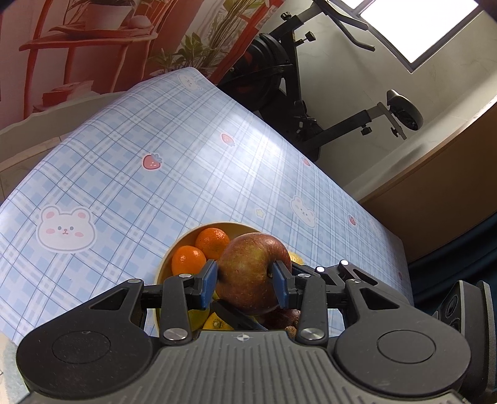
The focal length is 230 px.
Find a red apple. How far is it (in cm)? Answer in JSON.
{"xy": [248, 267], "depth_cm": 15.2}
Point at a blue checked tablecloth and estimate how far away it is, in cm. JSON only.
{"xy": [155, 140], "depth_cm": 30.1}
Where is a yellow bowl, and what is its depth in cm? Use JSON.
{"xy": [166, 261], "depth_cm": 20.6}
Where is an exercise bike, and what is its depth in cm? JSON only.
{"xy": [293, 115], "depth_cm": 88.9}
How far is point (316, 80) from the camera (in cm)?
115.3
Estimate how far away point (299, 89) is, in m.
0.986
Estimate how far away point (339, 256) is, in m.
0.415
